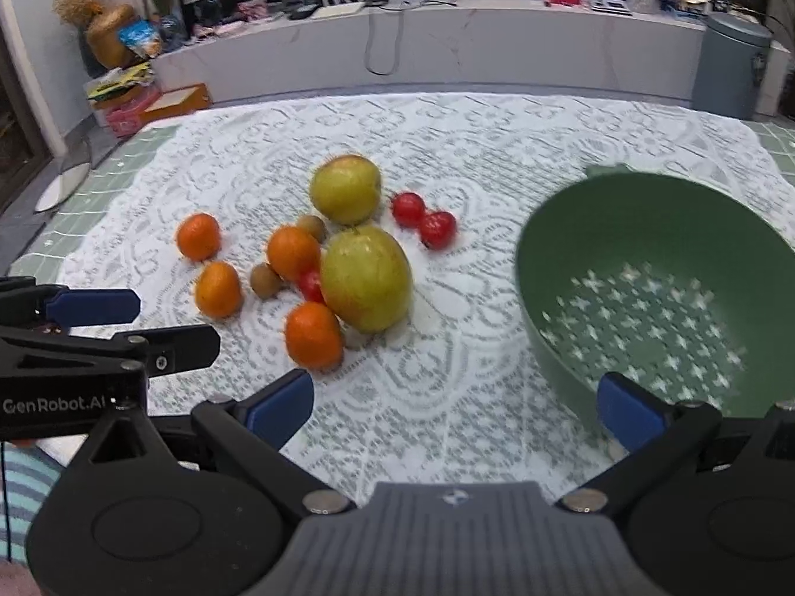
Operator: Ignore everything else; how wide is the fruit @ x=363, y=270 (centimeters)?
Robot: 6.1
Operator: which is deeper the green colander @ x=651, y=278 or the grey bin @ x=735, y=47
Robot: grey bin
